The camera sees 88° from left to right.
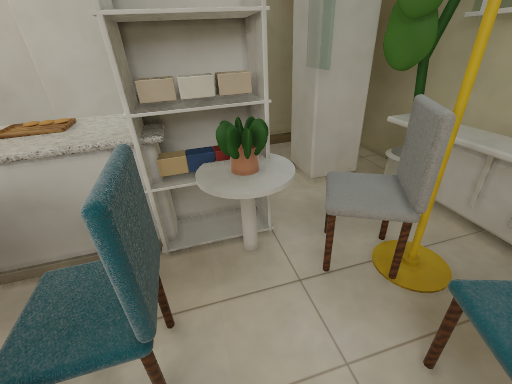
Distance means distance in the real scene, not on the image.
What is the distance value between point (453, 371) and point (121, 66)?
2100mm

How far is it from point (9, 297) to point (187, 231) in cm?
110.3

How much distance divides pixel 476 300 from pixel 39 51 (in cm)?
307.8

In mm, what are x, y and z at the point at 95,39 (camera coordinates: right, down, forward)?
(-1299, -1234, 2130)

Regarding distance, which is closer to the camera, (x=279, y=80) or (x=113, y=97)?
(x=113, y=97)

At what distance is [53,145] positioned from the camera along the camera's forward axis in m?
1.448

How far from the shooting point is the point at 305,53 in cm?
235.2

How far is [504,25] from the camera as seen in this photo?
1788 millimetres

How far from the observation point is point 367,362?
1172mm

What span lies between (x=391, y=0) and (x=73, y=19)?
113.72 inches

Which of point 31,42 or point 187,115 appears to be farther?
point 31,42

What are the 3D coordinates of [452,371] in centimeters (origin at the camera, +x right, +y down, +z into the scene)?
(83.9, 76.7, 112.4)

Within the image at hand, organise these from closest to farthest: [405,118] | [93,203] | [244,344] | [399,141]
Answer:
[93,203]
[244,344]
[405,118]
[399,141]

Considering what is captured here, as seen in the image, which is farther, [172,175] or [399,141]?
[399,141]

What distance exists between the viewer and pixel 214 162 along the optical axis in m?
1.709

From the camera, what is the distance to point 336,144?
2609 millimetres

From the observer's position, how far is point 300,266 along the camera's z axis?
5.543ft

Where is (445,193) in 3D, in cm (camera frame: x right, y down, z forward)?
(146.6, 1.2, 203.7)

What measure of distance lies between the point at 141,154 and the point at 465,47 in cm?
251.6

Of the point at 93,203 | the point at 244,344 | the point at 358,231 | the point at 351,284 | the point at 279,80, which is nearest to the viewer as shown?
the point at 93,203

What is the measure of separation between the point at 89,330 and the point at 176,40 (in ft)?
5.045

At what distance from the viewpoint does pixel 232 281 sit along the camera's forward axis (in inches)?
63.38

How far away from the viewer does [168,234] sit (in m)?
1.875
